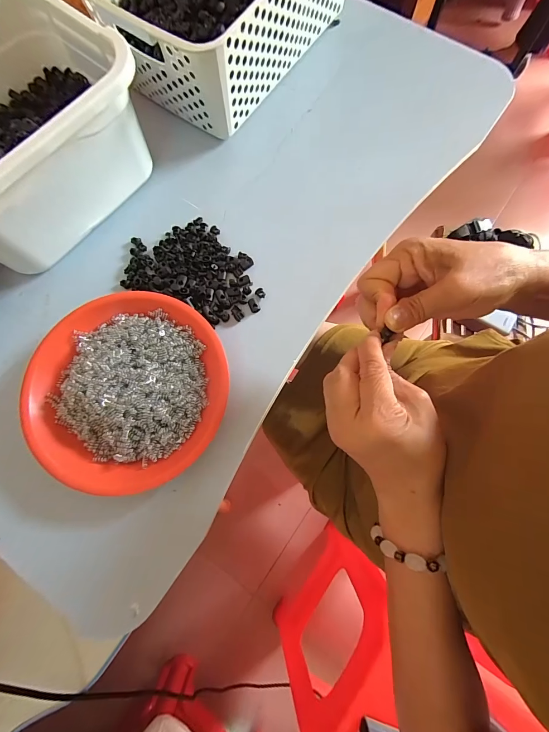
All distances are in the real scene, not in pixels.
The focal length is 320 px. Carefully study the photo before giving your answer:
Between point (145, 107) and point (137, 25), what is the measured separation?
130mm

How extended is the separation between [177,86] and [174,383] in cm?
33.4

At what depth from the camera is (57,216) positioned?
33.0 cm

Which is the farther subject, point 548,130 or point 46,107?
point 548,130

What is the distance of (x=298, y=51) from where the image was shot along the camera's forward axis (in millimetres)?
405

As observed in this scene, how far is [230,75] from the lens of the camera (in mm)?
334

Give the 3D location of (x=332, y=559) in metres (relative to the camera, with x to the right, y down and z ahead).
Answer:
(0.133, 0.443, 0.727)

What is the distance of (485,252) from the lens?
0.722 ft

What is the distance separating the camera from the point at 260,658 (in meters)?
0.85

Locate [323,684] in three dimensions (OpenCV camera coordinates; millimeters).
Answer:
(109, 703, 701)

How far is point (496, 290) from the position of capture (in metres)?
0.22

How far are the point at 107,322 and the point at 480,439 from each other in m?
0.35

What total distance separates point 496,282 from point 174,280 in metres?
0.30

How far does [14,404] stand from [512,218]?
160.9 centimetres

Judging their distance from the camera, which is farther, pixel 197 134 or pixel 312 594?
pixel 312 594

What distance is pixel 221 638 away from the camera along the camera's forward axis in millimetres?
869

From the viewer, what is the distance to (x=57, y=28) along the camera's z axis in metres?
0.33

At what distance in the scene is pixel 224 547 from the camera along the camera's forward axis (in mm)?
879

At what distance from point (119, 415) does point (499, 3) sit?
1987 millimetres

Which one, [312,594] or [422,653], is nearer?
[422,653]

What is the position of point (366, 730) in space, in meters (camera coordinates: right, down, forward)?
(0.126, 0.501, 0.437)

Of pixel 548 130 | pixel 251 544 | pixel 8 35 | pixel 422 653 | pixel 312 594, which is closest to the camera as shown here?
pixel 422 653

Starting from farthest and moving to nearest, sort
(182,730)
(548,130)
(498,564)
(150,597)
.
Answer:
1. (548,130)
2. (182,730)
3. (150,597)
4. (498,564)
